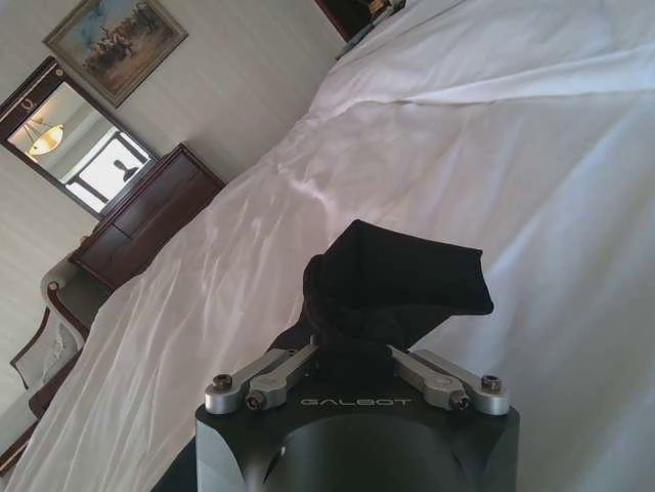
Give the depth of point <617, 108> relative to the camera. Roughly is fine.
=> 12 inches
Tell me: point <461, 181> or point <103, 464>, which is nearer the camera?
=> Point <461, 181>
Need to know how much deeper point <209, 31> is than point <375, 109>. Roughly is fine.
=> 92 inches
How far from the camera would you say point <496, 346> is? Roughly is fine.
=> 10 inches
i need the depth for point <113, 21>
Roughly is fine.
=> 115 inches
